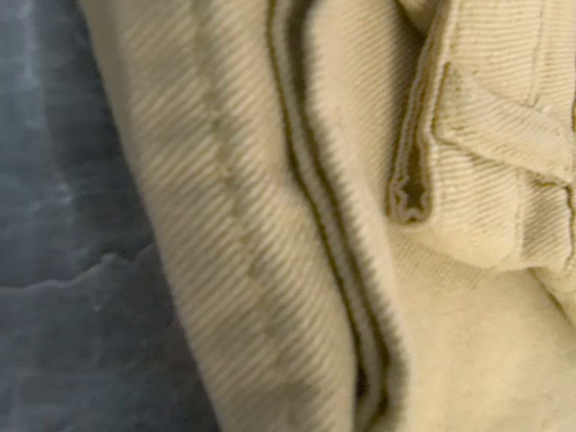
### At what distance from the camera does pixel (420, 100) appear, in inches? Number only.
3.8

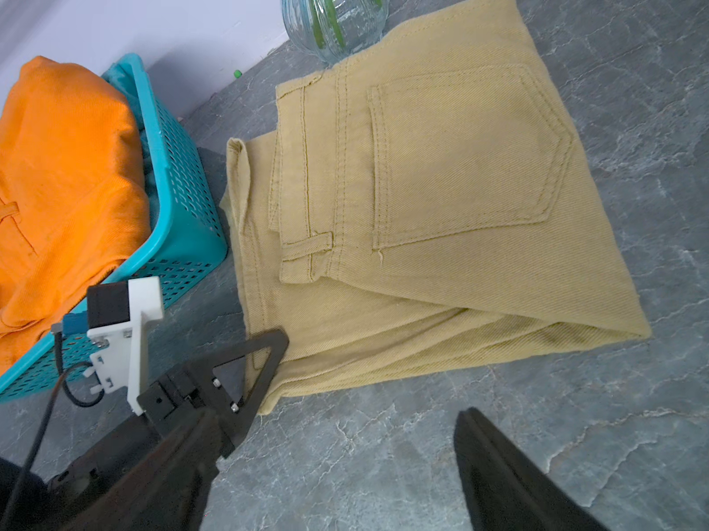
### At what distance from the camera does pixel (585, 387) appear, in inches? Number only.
7.7

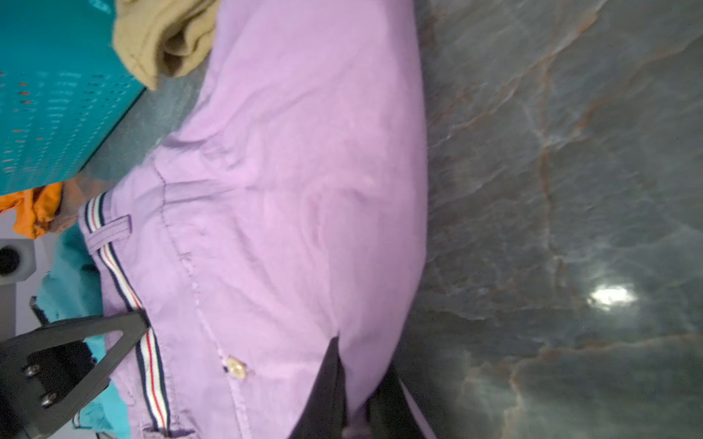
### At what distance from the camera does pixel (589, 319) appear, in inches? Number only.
3.1

